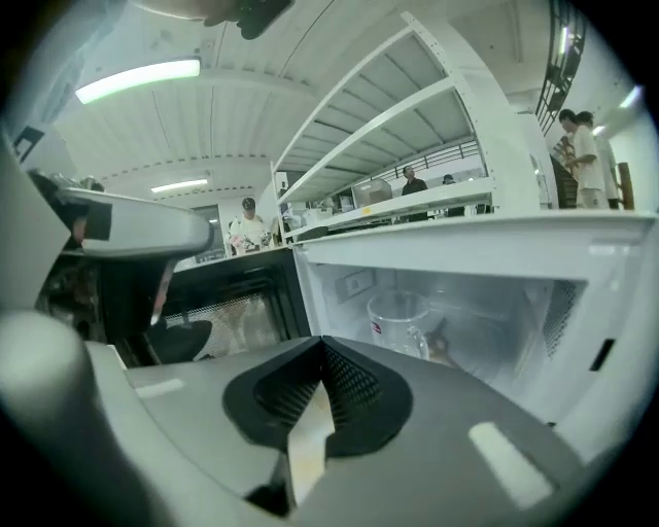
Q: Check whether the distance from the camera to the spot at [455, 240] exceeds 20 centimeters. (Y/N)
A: N
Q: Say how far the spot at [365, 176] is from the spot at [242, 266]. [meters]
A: ~1.474 meters
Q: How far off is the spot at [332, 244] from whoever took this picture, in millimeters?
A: ~173 millimeters
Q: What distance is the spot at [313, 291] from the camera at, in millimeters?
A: ~248 millimeters
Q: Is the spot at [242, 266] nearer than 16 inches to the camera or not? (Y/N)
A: Y
